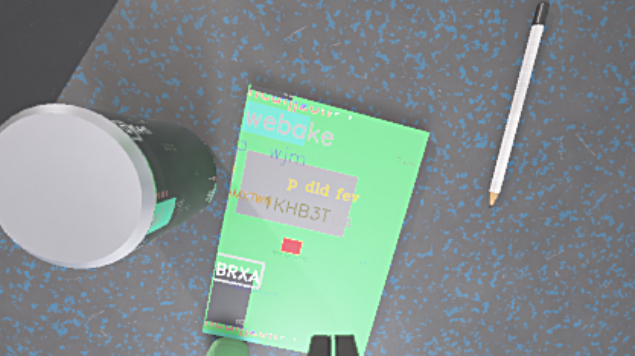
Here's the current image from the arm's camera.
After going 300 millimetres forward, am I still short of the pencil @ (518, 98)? no
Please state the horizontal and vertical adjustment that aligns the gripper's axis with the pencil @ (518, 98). The in-plane displacement between the gripper axis and the pencil @ (518, 98) amounts to 136 millimetres to the right and 105 millimetres up.
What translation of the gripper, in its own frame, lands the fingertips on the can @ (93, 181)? From the current fingertip position, the can @ (93, 181) is reached by moving 104 millimetres to the left, 51 millimetres up and 53 millimetres forward.
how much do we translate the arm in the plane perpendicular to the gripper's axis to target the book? The horizontal and vertical correction to target the book is 16 millimetres to the left and 16 millimetres up.
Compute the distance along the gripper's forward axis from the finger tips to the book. To be level with the book, the gripper must still advance 158 millimetres.
